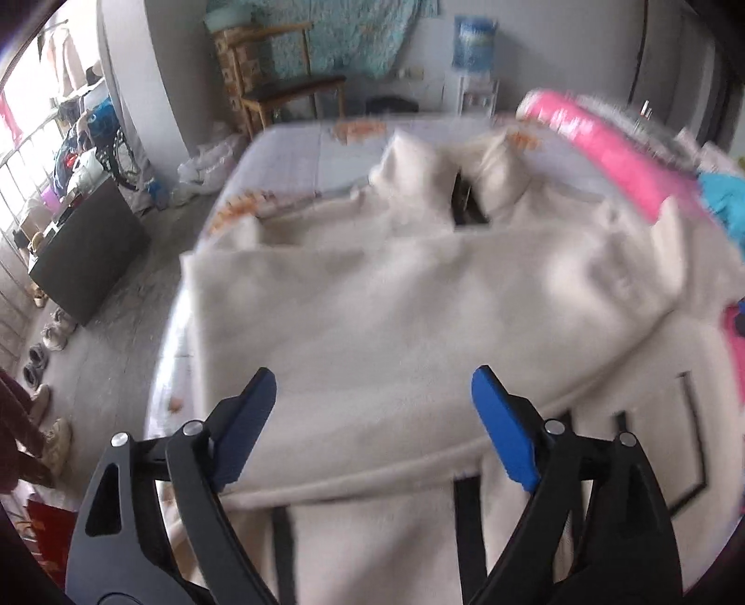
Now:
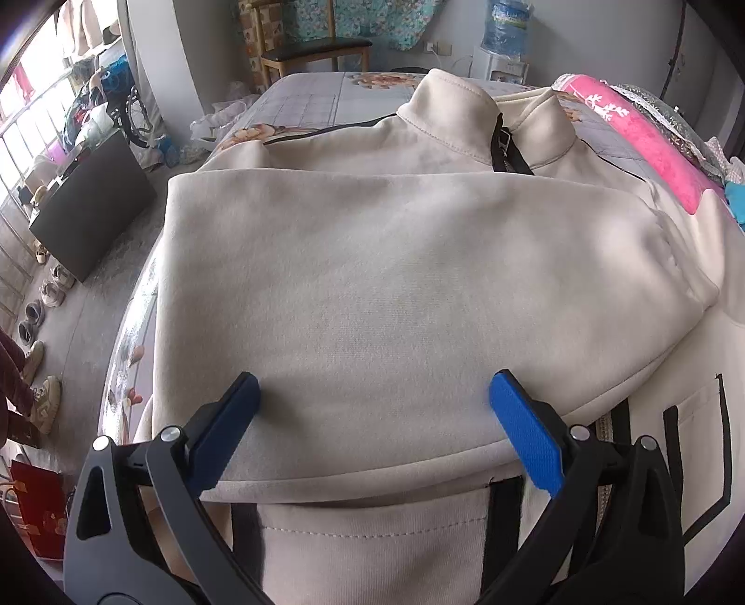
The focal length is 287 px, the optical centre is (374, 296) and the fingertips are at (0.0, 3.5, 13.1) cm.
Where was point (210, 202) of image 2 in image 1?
[223, 280]
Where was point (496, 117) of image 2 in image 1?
[454, 176]
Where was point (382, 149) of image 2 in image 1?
[359, 215]
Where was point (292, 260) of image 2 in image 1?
[295, 324]
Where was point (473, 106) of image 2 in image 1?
[433, 170]
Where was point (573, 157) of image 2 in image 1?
[530, 196]
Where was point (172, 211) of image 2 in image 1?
[191, 288]
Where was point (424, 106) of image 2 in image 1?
[392, 172]
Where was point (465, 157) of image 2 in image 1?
[429, 217]
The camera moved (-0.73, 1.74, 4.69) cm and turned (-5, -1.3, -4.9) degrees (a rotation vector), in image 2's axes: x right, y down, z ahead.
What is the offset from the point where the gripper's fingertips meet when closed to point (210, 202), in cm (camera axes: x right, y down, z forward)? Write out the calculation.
Same point in image 1: (223, 280)
Lens distortion: too large to triangulate
Depth ≈ 14.0 cm
Right of the camera ≈ -9.5 cm
Down from the camera ≈ -5.4 cm
From the fingertips = (right, down, depth) - fingertips = (-9.5, -5.4, 14.0) - (0.0, 3.5, 13.1) = (-9.5, -8.9, 0.9) cm
Between the fingers? no
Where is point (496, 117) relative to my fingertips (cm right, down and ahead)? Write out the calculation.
Same point in image 1: (454, 176)
Lens distortion: too large to triangulate
Depth ≈ 17.8 cm
Right of the camera ≈ 9.6 cm
Down from the camera ≈ -14.1 cm
From the fingertips = (right, down, depth) - fingertips = (9.6, -14.1, 17.8) - (0.0, 3.5, 13.1) = (9.6, -17.6, 4.7) cm
Between the fingers? no
